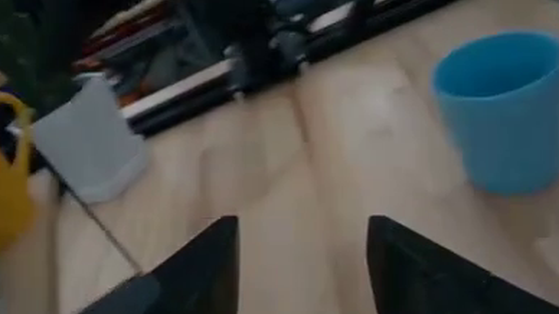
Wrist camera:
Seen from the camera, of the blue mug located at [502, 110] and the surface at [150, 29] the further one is the surface at [150, 29].
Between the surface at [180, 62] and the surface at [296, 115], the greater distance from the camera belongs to the surface at [180, 62].
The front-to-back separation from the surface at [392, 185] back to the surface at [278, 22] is 11.6 inches.
